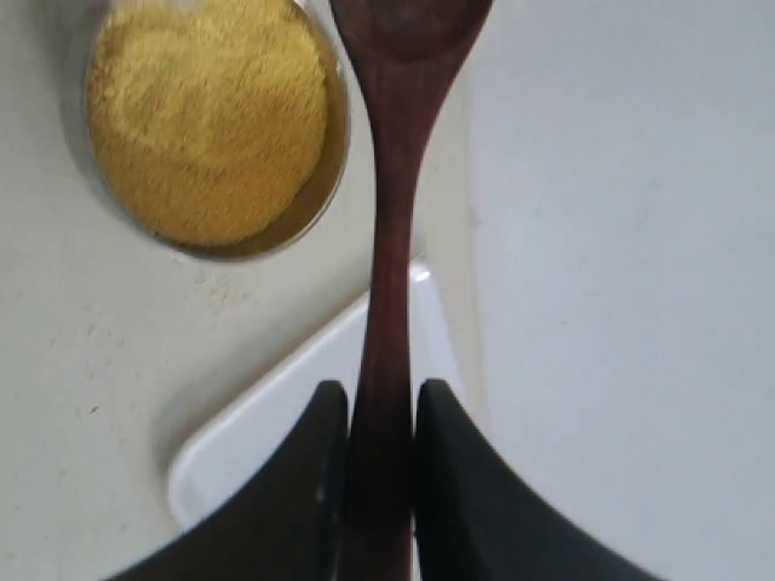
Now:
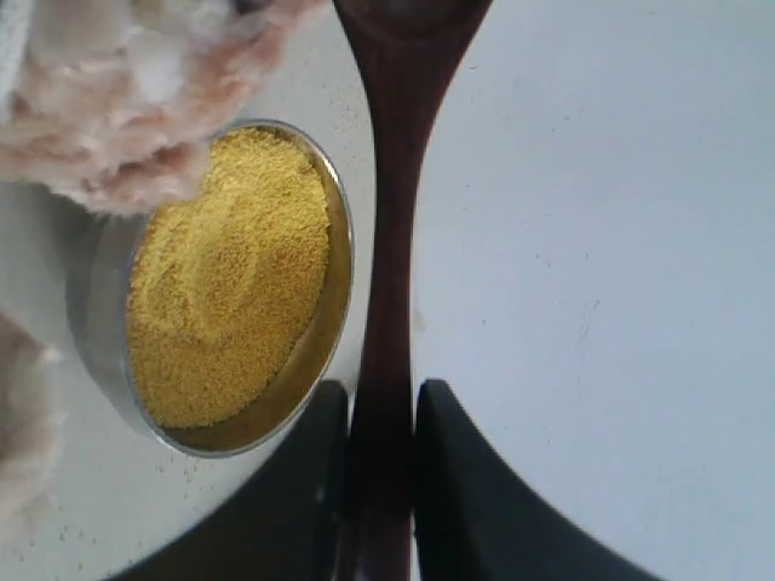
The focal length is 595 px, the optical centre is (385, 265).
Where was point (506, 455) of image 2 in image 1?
[564, 354]
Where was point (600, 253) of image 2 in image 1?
[652, 125]
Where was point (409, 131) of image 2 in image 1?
moved
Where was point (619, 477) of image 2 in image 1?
[679, 373]
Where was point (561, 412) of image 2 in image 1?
[617, 305]
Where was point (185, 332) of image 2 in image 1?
[173, 154]
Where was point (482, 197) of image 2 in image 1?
[531, 80]
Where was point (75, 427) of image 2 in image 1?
[97, 244]
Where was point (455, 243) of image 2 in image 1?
[507, 133]
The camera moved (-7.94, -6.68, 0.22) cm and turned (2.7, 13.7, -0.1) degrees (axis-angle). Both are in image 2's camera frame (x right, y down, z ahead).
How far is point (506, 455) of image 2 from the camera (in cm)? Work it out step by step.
Match in image 1: (564, 354)
Lens distortion: small
Corrected for the turn = (564, 354) rotated by (-2.7, -13.7, 0.1) degrees = (417, 379)
Shift in x = 417 - 506 = -89 px
Pixels from centre = 417 - 385 = 32 px
Depth = (focal length * move right - pixels from centre * move ahead) / shift = (595 * (-7.94) - 32 * 0.22) / (-89) = (-4724.3 - 7.04) / (-89) = -4731.34 / (-89) = 53.2 cm
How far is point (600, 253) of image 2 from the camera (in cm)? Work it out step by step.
Match in image 1: (652, 125)
Lens distortion: small
Corrected for the turn = (652, 125) rotated by (-2.7, -13.7, 0.1) degrees = (493, 164)
Shift in x = 493 - 600 = -107 px
Pixels from centre = 493 - 385 = 108 px
Depth = (focal length * move right - pixels from centre * move ahead) / shift = (595 * (-7.94) - 108 * 0.22) / (-107) = (-4724.3 - 23.76) / (-107) = -4748.06 / (-107) = 44.4 cm
